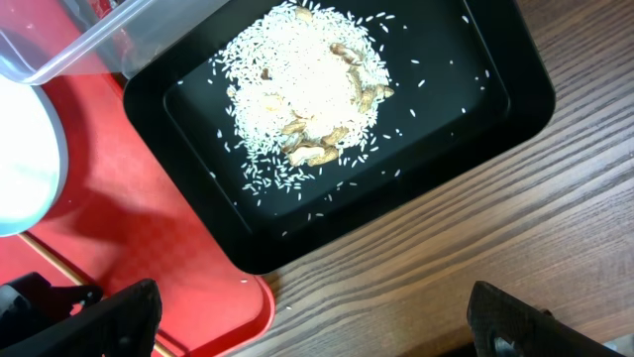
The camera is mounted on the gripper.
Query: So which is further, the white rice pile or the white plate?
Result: The white plate.
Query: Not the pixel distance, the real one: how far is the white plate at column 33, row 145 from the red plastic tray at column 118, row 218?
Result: Roughly 4.0 inches.
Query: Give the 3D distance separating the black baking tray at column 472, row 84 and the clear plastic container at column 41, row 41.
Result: Roughly 12.0 inches.
